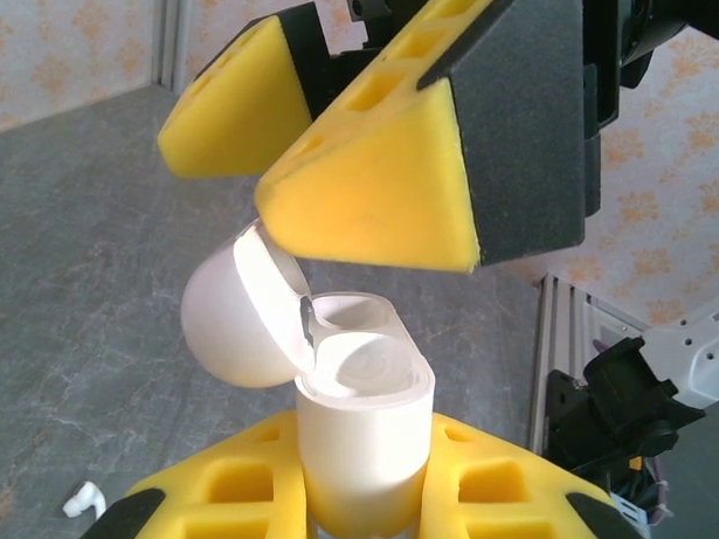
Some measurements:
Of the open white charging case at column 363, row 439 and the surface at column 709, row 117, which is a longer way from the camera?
The surface at column 709, row 117.
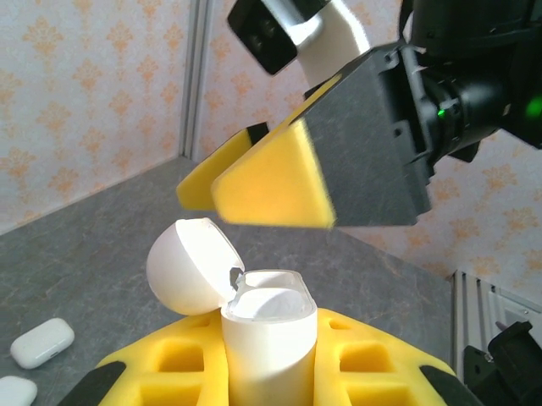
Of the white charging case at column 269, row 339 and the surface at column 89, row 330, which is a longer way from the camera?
The surface at column 89, row 330.
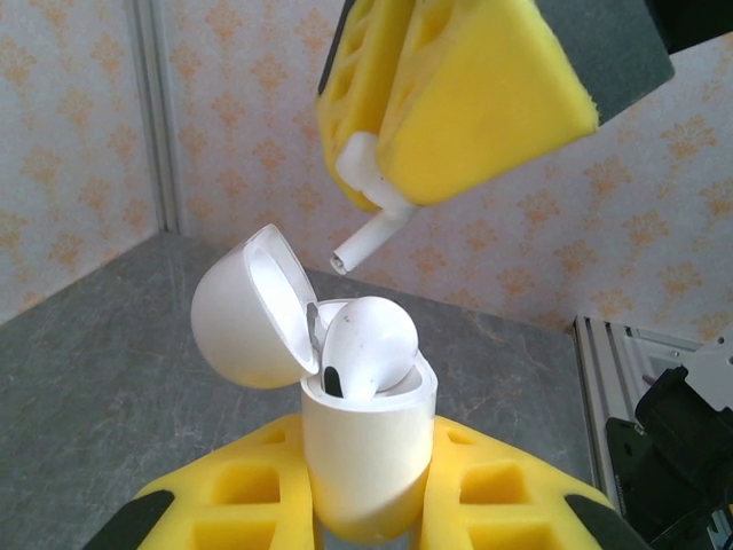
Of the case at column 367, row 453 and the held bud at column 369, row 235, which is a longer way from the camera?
The held bud.
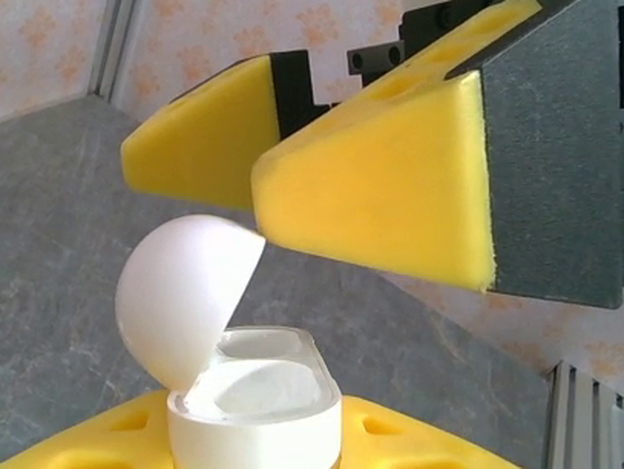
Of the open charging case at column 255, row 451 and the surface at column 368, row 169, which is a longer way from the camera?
The surface at column 368, row 169.
